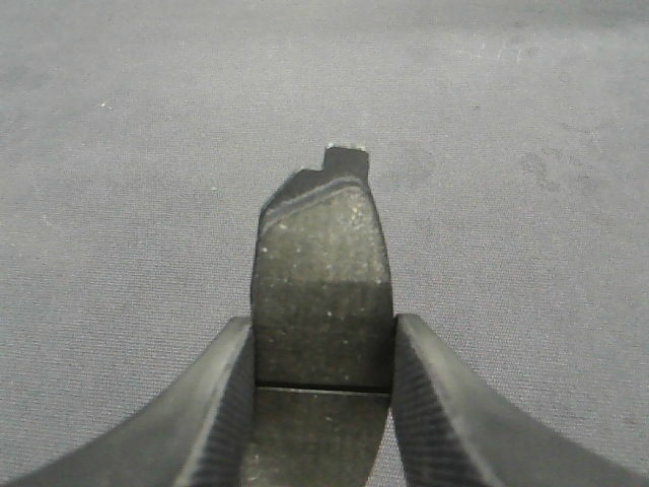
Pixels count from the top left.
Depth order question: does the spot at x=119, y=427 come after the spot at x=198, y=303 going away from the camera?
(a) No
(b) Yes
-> a
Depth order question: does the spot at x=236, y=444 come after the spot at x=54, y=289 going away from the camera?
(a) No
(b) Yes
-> a
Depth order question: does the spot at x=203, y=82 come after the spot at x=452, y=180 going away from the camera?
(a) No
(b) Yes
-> b
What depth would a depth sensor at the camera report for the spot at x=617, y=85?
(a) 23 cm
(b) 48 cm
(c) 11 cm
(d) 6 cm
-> b
